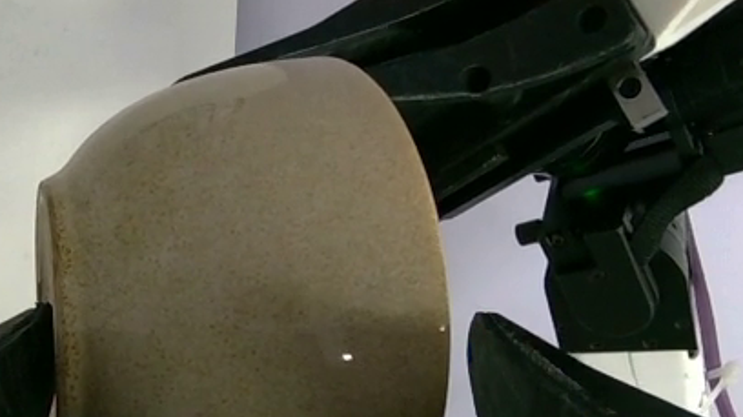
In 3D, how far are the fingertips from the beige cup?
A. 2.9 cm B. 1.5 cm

A

